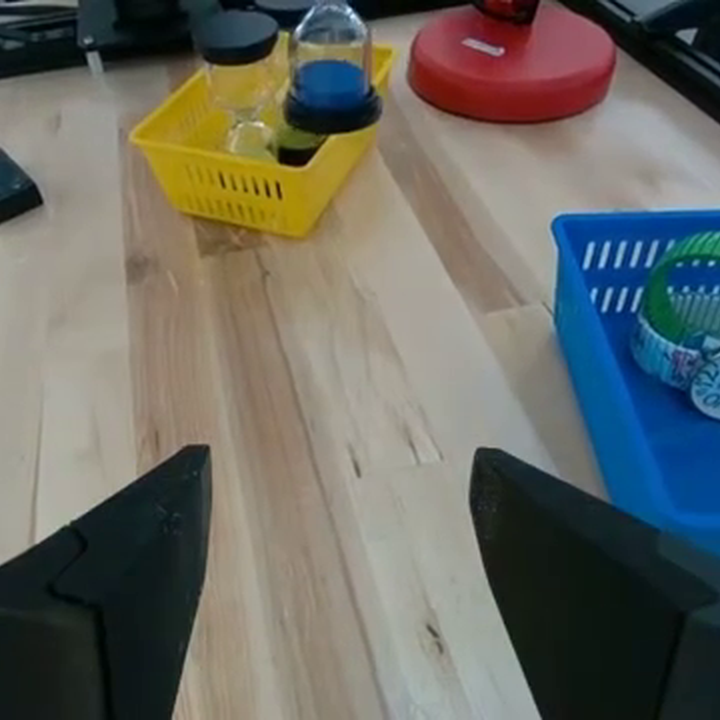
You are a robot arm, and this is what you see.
Which direction of camera yaw, left or right, would bring the green-banded watch at pixel <717, 343> closer to the middle of the image?
a. left
b. right
Answer: b
If the image were flipped top to bottom before planning, on which side, left or right, would the small hourglass at pixel <237, 33> appear?
a. right
b. left
Answer: b
If each object's y is its pixel distance from the top edge of the image, which is farther from zero, the green-banded watch at pixel <717, 343> or the small hourglass at pixel <237, 33>?
a. the small hourglass
b. the green-banded watch
Answer: b
If the small hourglass at pixel <237, 33> and the green-banded watch at pixel <717, 343> traded places, would the small hourglass at pixel <237, 33> end up to the left or right of the green-banded watch at pixel <717, 343>?
a. right
b. left
Answer: a
